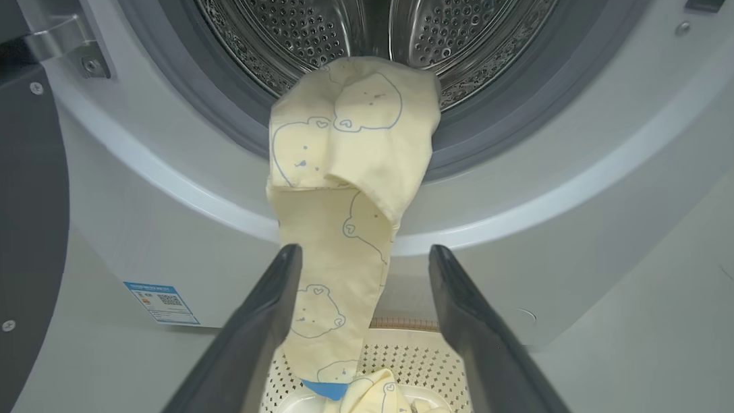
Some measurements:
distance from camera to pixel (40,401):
16 inches
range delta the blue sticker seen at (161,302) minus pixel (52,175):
8 inches
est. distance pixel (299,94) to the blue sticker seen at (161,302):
13 inches
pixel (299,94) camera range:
11 inches
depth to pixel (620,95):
9 inches
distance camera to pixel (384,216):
11 inches
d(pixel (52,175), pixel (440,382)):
18 inches
